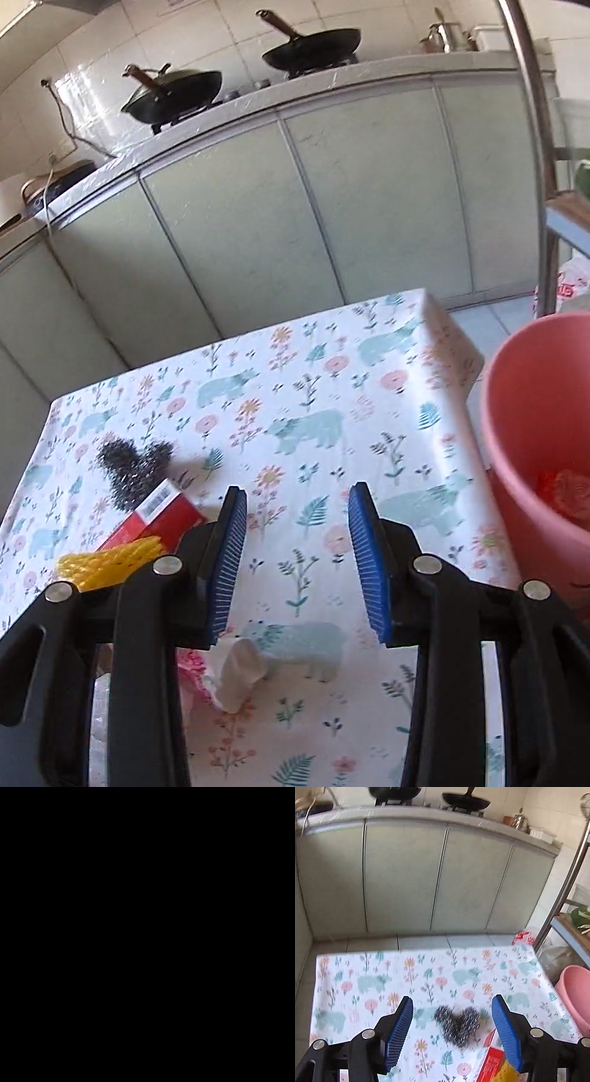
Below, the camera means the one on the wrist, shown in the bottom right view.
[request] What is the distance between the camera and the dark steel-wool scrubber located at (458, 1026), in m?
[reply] About 0.231 m
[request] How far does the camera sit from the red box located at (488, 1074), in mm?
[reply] About 172 mm
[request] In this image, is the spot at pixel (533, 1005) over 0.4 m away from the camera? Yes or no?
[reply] No
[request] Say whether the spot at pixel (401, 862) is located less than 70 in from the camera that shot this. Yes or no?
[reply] Yes
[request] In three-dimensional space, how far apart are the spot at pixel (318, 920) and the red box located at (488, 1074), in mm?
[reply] About 1106 mm
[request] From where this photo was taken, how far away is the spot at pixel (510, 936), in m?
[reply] About 1.356 m
